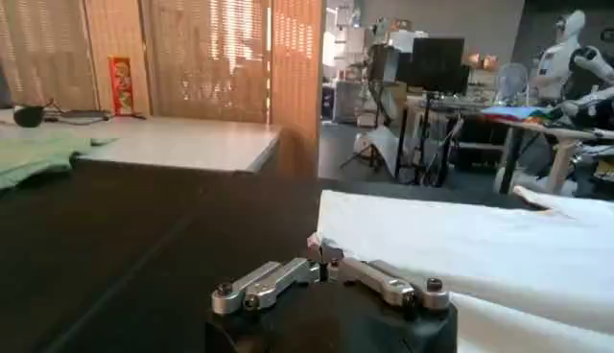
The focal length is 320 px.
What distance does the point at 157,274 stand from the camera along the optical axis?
1.027 ft

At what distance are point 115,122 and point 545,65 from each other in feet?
10.416

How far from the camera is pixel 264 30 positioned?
4.080 feet

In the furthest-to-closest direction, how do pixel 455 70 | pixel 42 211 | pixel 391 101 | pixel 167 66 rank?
pixel 391 101, pixel 455 70, pixel 167 66, pixel 42 211

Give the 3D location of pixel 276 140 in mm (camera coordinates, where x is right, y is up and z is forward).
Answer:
(-87, 113, 985)

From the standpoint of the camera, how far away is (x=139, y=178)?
1.842 ft

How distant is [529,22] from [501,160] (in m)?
3.842

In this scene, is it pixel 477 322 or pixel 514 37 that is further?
pixel 514 37

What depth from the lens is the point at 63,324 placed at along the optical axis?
0.247 metres

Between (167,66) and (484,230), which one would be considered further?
(167,66)

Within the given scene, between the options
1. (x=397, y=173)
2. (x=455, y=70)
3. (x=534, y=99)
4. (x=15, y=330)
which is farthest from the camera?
(x=397, y=173)

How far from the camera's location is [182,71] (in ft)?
4.250

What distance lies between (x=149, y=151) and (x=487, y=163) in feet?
13.596

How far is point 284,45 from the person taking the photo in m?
1.146

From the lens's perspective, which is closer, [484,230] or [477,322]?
[477,322]

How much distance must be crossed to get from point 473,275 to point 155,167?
1.857 ft

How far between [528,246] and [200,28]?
1.286m

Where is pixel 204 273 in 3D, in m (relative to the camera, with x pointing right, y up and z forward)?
(-0.101, -0.098, 0.318)

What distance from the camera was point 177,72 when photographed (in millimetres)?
1297

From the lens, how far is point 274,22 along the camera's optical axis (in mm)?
1212

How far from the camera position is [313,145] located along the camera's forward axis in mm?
1060

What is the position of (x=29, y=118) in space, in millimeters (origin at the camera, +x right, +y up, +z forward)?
(-794, 168, 906)

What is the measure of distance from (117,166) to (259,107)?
76.5cm
